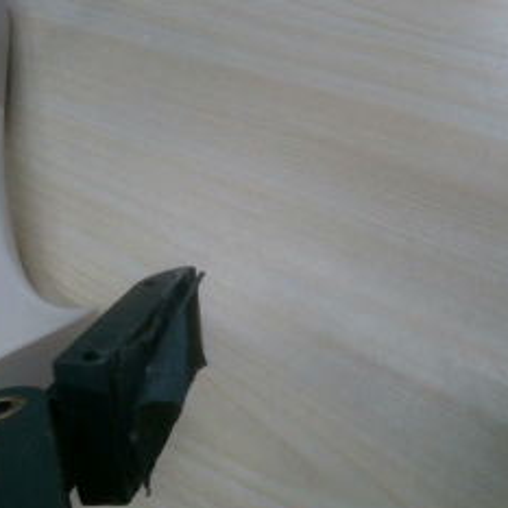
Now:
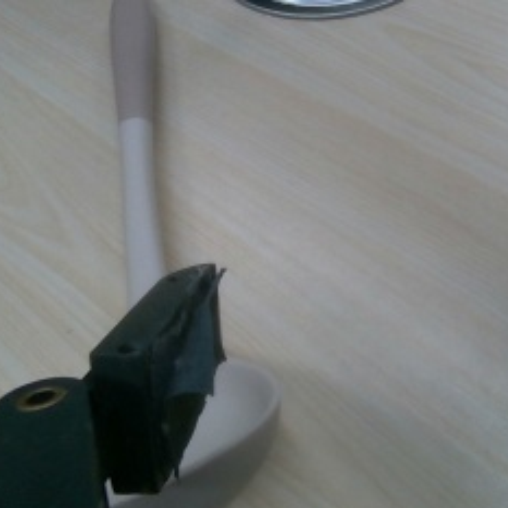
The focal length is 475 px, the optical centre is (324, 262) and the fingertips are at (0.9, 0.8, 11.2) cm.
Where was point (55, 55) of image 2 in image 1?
out of view
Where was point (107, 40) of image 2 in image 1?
out of view
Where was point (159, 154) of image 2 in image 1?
[11, 135]
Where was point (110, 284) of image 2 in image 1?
out of view
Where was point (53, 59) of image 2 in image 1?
out of view
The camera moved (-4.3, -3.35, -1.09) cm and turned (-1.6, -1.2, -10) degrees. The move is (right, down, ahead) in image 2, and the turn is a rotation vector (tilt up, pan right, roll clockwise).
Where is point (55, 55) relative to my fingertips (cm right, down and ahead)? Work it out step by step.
Match in image 1: out of view, so can't triangulate
Depth ≈ 26.4 cm
Right of the camera ≈ -15.1 cm
Down from the camera ≈ -11.7 cm
From the fingertips = (right, down, depth) - fingertips = (-15.1, -11.7, 26.4) - (0.9, 0.8, 11.2) = (-16.0, -12.5, 15.2) cm
Is that point where the fingertips would close? no
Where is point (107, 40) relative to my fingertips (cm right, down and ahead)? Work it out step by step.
Match in image 1: out of view, so can't triangulate
Depth ≈ 26.6 cm
Right of the camera ≈ -12.3 cm
Down from the camera ≈ -12.6 cm
From the fingertips = (right, down, depth) - fingertips = (-12.3, -12.6, 26.6) - (0.9, 0.8, 11.2) = (-13.2, -13.4, 15.4) cm
Is that point where the fingertips would close? no
